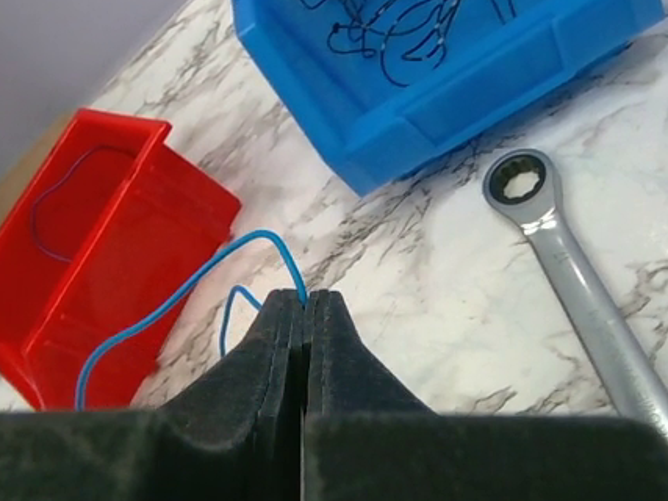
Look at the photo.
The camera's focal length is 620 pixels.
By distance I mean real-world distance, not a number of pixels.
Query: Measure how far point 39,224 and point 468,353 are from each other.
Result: Point 39,224 and point 468,353 are 29 centimetres apart.
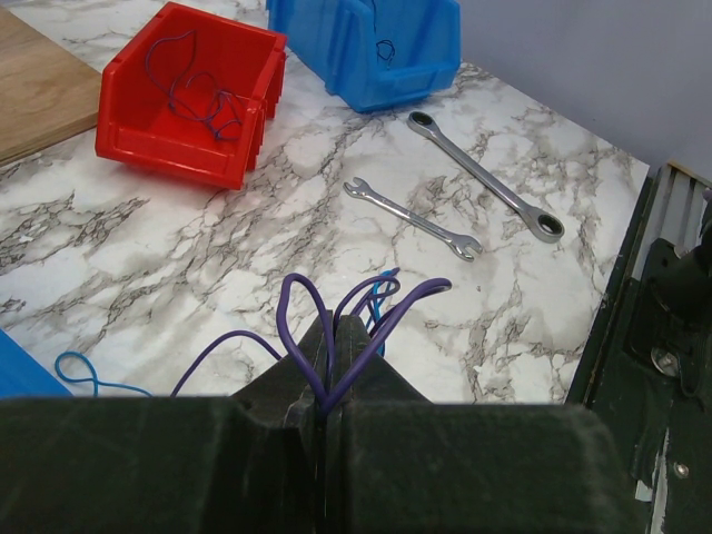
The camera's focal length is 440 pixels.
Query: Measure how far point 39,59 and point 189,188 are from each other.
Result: Point 39,59 and point 189,188 are 21 centimetres apart.
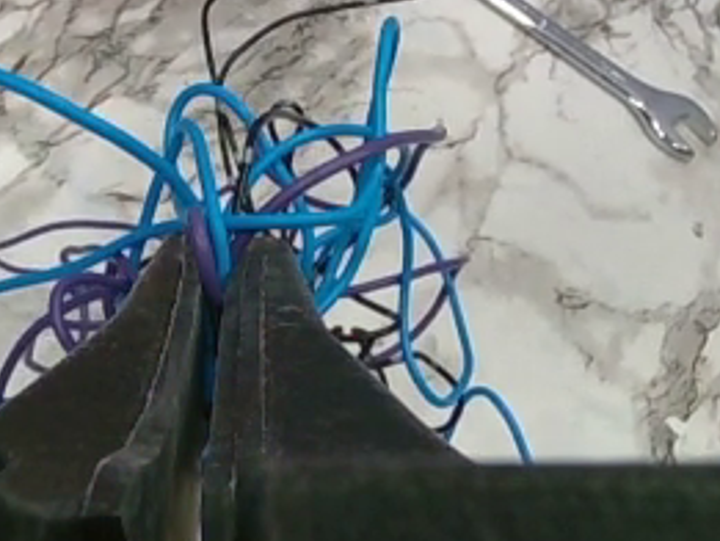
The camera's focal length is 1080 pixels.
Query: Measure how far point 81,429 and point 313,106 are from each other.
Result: Point 81,429 and point 313,106 are 30 centimetres apart.
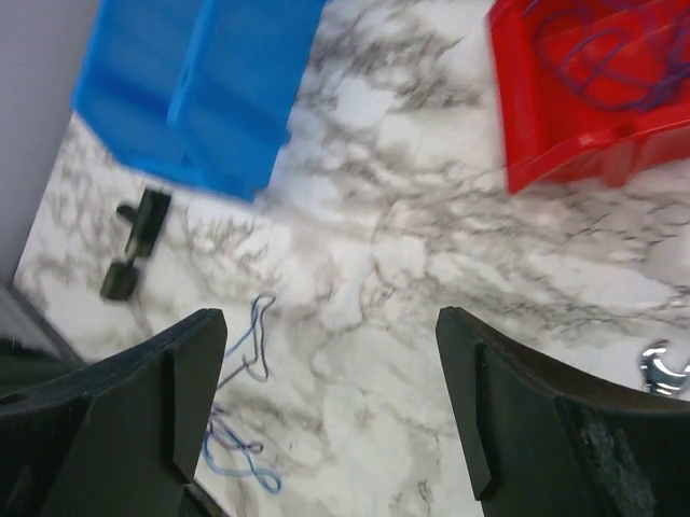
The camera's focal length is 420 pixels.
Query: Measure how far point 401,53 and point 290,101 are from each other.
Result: Point 401,53 and point 290,101 are 10 centimetres apart.
